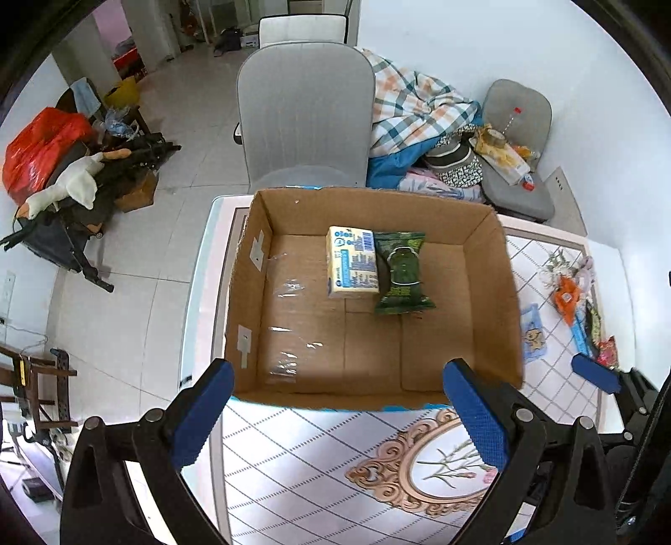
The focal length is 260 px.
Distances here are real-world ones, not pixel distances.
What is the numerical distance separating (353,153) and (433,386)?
2.129ft

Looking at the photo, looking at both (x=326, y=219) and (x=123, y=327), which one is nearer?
(x=326, y=219)

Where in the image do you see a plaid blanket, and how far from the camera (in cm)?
(415, 101), 70.9 cm

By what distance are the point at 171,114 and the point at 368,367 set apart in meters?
2.48

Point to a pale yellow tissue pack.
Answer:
[352,262]

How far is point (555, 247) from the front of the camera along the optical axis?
40.3cm

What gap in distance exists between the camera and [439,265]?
1.209 ft

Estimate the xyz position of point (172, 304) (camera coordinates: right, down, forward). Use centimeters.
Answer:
(-78.0, 8.8, 103.3)

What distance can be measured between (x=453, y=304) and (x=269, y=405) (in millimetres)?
283

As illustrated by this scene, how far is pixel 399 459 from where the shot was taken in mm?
289

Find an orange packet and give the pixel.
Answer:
[566,300]

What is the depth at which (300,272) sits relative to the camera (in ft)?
1.18

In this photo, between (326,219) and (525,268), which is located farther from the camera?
(525,268)

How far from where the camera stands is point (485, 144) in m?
0.78

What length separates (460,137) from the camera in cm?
77.1

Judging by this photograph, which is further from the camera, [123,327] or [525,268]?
[123,327]

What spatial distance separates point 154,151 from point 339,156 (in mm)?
1312

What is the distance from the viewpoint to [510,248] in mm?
393

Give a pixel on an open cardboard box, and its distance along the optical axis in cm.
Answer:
(495, 294), 29.1 cm

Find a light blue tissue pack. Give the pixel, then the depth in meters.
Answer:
(531, 333), 0.317 meters

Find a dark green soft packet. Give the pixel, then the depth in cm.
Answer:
(401, 273), 31.5 cm

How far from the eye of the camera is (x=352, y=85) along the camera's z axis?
0.51 m

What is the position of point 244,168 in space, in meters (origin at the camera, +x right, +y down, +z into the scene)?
(-0.531, -0.669, 1.291)
